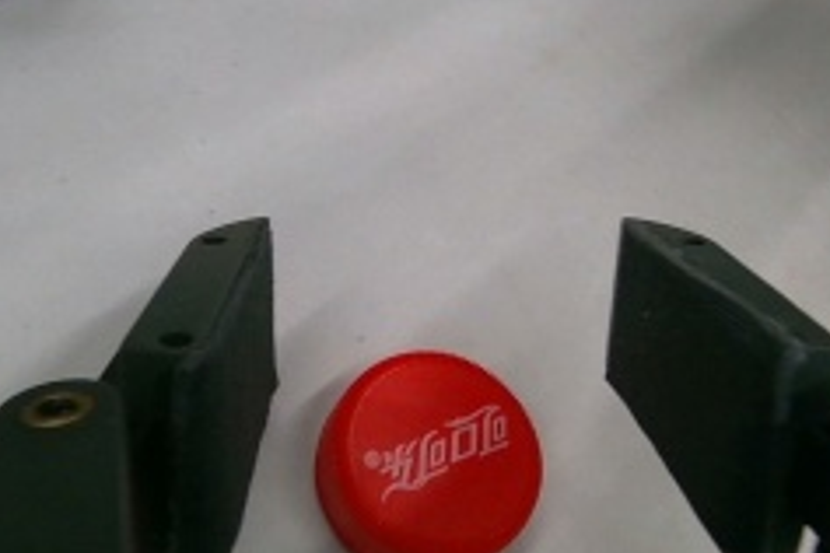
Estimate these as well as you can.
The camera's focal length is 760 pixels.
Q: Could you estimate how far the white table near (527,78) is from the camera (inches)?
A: 6.3 in
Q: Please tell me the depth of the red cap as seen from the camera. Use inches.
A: 4.1 in
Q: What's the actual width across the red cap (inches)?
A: 1.3 in
